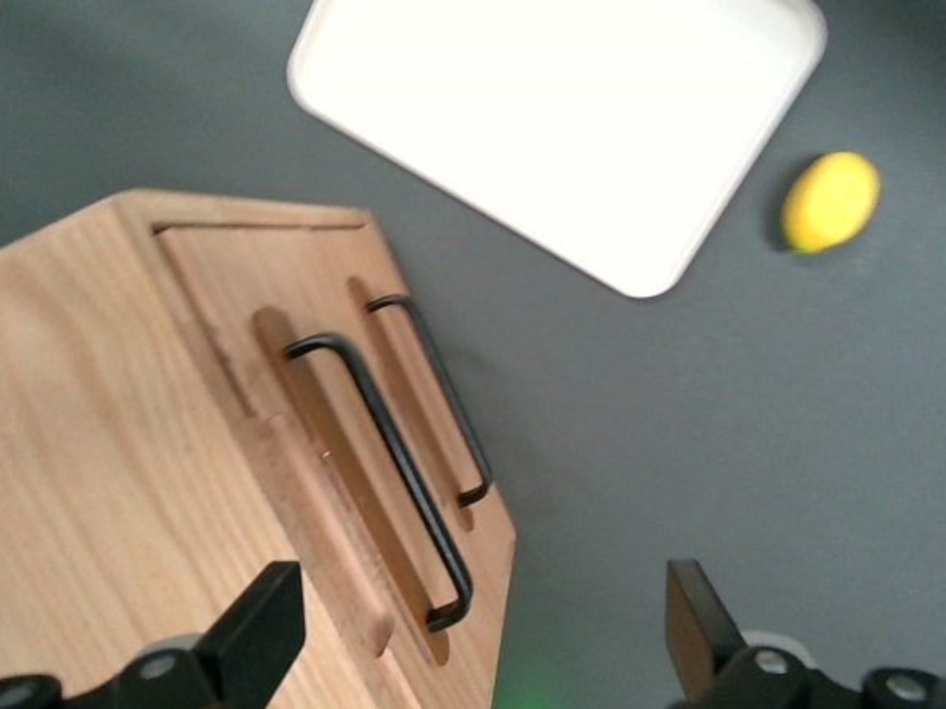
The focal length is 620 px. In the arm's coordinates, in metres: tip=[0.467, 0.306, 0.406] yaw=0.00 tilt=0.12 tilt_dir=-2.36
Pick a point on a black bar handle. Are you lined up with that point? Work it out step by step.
Black bar handle: pixel (448, 615)
Where the gripper would land: (547, 320)
Gap right in the picture ≈ -0.041 m
Gap up in the picture ≈ -0.112 m
Picture right, in the arm's axes = (cos(yaw), sin(yaw)) = (cos(0.00), sin(0.00)) = (1.000, 0.000)
Picture up, in the arm's axes = (-sin(yaw), cos(yaw)) = (0.000, 1.000)
Move = gap right × picture right + gap up × picture up = -0.041 × (1.000, 0.000) + (-0.112) × (0.000, 1.000) = (-0.041, -0.112) m
Target = tip + move = (0.467, 0.306) + (-0.041, -0.112) = (0.426, 0.194) m
Distance to move = √((-0.041)² + (-0.112)²) = 0.119 m
Lined up (within 0.02 m)? 0.119 ≥ 0.02, so no
